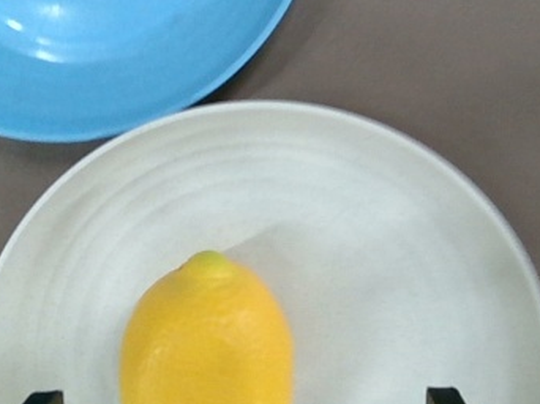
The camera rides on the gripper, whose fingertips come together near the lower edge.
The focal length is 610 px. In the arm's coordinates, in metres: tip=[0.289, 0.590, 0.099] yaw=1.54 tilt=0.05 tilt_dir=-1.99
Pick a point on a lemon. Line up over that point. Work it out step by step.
Lemon: at (207, 347)
Spot straight below the gripper: (259, 342)
Error right in the picture ≈ -0.016 m
Error up in the picture ≈ 0.001 m
Picture right, in the arm's axes = (cos(yaw), sin(yaw)) = (cos(1.54), sin(1.54)) = (0.031, 1.000)
Picture up, in the arm's axes = (-sin(yaw), cos(yaw)) = (-1.000, 0.031)
Move = error right · picture right + error up · picture up = -0.016 · (0.031, 1.000) + 0.001 · (-1.000, 0.031) = (-0.001, -0.016) m
New position = tip + move = (0.289, 0.590) + (-0.001, -0.016) = (0.288, 0.574) m
Distance to move = √((-0.001)² + (-0.016)²) = 0.016 m
Lined up already (within 0.02 m)? 0.016 < 0.02, so yes
